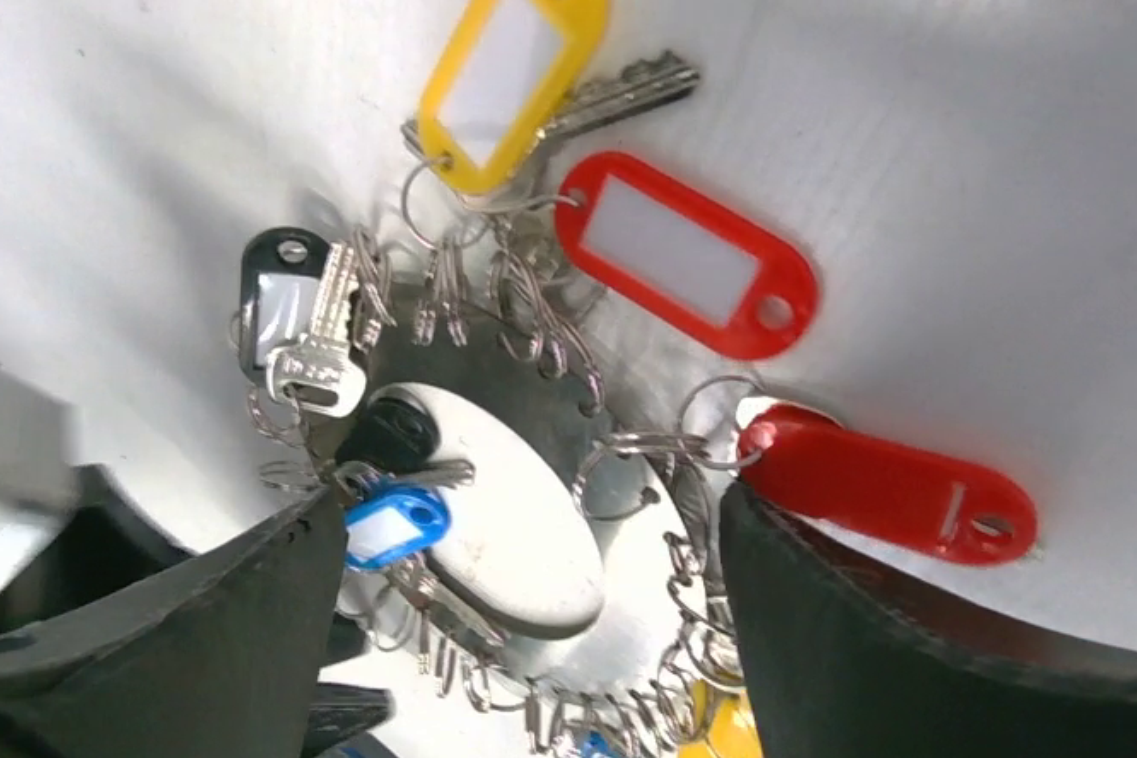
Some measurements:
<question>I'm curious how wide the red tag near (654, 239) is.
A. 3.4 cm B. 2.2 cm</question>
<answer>B</answer>
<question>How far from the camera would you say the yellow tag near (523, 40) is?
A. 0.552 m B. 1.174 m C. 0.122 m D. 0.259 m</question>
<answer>C</answer>
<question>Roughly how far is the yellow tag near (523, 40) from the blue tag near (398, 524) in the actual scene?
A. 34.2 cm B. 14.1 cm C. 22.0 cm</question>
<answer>B</answer>
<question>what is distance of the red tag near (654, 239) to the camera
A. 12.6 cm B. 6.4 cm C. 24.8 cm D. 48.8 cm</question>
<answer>A</answer>
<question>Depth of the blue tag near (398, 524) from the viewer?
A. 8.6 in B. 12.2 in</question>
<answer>A</answer>
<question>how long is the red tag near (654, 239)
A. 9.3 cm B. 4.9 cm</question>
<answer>B</answer>
